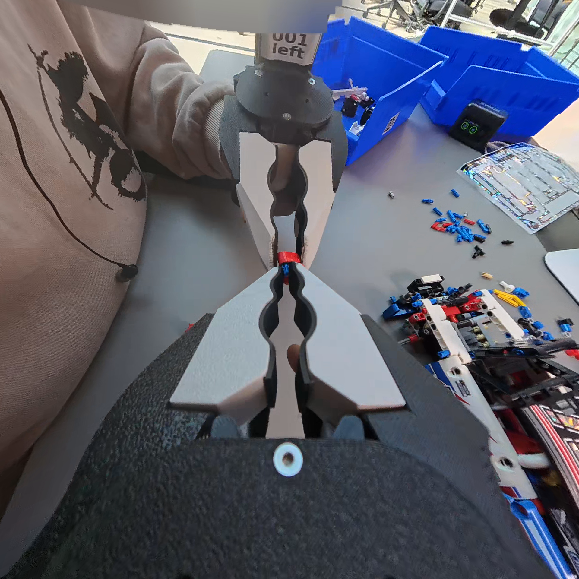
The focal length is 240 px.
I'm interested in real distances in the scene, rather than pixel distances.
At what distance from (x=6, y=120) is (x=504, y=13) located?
415.1 centimetres

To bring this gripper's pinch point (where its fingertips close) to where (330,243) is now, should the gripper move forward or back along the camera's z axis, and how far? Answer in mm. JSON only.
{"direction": "forward", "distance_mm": 160}

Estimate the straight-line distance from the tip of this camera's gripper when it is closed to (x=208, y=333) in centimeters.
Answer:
7.9

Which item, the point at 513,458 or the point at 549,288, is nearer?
the point at 513,458

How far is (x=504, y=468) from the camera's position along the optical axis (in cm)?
17.2

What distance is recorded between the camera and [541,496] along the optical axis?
15.8cm

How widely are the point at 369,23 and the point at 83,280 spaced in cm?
66.2

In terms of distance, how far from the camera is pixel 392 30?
10.031 feet

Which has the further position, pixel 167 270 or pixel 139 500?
pixel 167 270

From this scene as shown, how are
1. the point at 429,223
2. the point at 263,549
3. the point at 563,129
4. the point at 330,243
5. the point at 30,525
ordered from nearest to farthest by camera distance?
the point at 263,549 → the point at 30,525 → the point at 330,243 → the point at 429,223 → the point at 563,129

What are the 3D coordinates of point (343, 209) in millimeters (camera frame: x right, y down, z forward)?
(78, -116, 349)

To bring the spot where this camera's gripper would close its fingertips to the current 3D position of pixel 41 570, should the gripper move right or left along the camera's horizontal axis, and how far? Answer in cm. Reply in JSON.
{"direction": "left", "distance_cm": 4.0}

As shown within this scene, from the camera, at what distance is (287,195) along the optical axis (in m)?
0.220

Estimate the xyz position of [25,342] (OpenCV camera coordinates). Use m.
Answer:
(-0.168, 0.034, 0.155)

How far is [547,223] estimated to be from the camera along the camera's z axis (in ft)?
1.263

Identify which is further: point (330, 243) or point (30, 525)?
point (330, 243)

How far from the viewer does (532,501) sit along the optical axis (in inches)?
6.35

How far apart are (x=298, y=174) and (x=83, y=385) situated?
238mm

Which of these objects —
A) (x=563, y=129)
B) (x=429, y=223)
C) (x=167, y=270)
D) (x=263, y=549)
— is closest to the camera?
(x=263, y=549)

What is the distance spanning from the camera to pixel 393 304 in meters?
0.252

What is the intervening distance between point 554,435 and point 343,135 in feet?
0.824

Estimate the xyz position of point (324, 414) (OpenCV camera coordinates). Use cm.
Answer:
(1.1, 3.8, 7.3)

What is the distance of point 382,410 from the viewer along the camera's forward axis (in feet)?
0.207

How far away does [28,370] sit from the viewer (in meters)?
0.156

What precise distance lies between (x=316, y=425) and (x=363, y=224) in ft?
0.847

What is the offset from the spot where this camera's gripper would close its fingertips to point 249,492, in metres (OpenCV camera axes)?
(-0.007, 0.052, -0.108)

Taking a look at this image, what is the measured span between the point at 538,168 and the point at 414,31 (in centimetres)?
416.8
